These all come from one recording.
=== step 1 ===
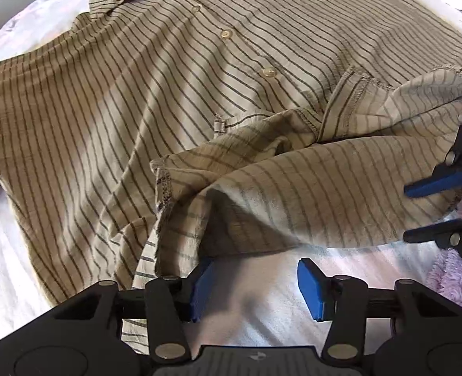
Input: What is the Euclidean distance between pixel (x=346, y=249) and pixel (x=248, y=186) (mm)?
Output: Looks like 98 mm.
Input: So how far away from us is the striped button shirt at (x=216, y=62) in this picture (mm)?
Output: 325 mm, roughly.
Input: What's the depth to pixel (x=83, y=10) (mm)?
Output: Its depth is about 521 mm.
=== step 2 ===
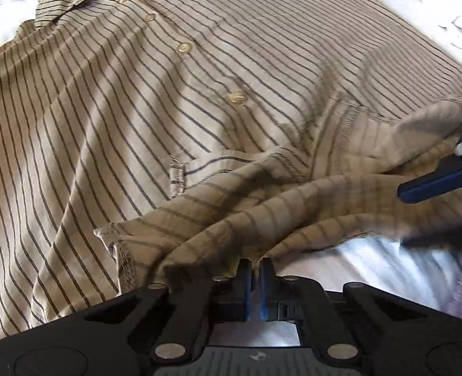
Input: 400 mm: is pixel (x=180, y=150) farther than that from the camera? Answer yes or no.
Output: no
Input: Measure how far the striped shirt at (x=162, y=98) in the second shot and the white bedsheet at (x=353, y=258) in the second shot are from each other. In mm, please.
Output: That's roughly 209 mm.
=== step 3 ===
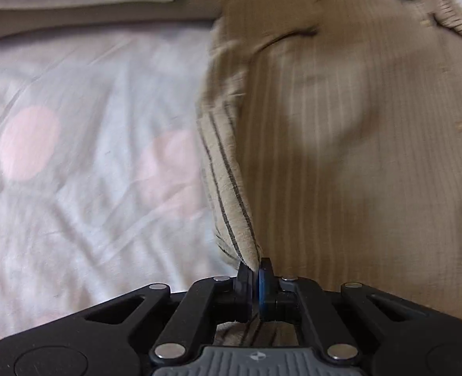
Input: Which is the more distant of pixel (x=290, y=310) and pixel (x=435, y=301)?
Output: Pixel (x=435, y=301) sits farther back.
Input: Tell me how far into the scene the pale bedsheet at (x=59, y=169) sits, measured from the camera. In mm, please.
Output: I'd estimate 223 mm.
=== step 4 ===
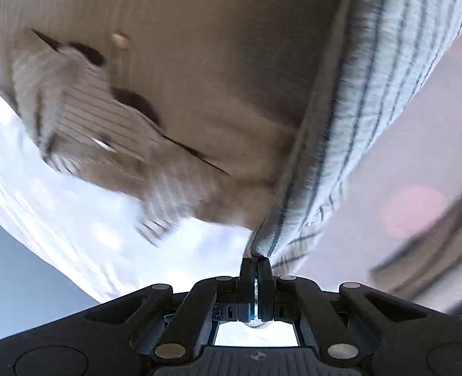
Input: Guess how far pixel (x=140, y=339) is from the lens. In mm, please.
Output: It's roughly 69 mm from the lens.
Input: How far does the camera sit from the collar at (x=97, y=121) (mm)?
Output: The camera is 223 mm from the collar at (x=97, y=121).
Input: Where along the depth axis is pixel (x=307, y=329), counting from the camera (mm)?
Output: Close to 75 mm.
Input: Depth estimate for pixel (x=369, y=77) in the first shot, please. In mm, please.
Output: Roughly 278 mm from the viewpoint.
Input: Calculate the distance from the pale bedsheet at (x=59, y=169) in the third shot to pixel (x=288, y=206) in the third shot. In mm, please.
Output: approx 198 mm
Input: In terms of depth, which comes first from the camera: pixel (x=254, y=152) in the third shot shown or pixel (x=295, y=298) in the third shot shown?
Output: Looks like pixel (x=295, y=298) in the third shot shown.
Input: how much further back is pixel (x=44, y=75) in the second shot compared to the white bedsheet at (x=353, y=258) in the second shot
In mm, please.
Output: I'd say 112 mm.
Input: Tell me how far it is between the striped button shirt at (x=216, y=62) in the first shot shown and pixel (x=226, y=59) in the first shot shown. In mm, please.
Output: Looks like 12 mm.
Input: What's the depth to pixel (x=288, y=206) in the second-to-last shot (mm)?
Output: Around 230 mm.
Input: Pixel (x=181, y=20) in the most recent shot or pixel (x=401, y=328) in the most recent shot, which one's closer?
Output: pixel (x=401, y=328) in the most recent shot
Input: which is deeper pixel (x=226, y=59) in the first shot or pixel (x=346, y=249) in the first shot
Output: That's pixel (x=226, y=59) in the first shot.
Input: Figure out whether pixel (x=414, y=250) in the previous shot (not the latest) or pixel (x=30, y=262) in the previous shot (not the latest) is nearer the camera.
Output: Pixel (x=30, y=262) in the previous shot (not the latest) is nearer the lens.
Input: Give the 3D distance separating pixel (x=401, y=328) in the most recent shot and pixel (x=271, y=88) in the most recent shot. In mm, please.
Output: Estimated: 144 mm.
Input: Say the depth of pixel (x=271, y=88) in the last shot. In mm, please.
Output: About 166 mm.
